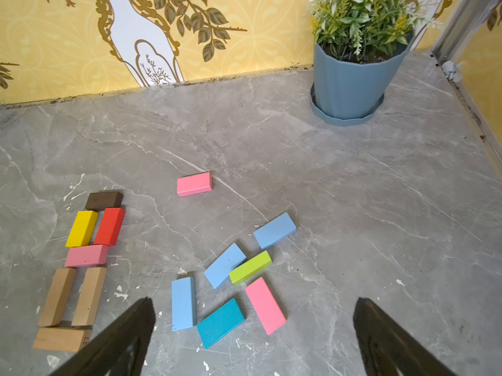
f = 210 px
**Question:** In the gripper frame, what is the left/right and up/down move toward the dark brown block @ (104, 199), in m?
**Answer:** Left: 0.268 meters, down: 0.101 meters.

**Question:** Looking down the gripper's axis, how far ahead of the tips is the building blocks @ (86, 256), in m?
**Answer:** 0.198 meters.

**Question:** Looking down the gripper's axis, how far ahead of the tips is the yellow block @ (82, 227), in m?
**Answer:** 0.235 meters.

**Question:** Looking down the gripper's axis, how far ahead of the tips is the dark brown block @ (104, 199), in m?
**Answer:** 0.273 meters.

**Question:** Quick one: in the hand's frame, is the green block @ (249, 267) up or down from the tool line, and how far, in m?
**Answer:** Down: 0.136 meters.

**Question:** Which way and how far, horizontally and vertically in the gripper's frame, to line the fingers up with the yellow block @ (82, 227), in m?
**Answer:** Left: 0.292 meters, down: 0.132 meters.

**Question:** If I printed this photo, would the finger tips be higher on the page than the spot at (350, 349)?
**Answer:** Yes.

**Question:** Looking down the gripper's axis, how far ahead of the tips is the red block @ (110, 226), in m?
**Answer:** 0.231 meters.

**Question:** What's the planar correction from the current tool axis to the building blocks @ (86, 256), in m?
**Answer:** Left: 0.267 meters, down: 0.157 meters.

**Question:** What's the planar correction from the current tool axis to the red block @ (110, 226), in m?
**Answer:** Left: 0.238 meters, down: 0.126 meters.

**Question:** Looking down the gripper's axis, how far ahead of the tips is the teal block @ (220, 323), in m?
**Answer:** 0.116 meters.

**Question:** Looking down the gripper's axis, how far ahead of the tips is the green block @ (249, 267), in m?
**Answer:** 0.158 meters.

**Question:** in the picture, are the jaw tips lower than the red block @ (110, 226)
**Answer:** Yes.

